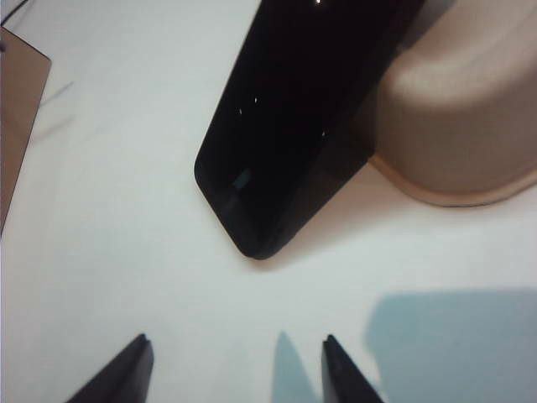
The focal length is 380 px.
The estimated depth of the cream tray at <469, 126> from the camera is 5 inches.
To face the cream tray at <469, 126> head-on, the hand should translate 3 inches to the right and 1 inch up.
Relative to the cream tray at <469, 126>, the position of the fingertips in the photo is lower.
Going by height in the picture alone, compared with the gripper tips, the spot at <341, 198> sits higher.
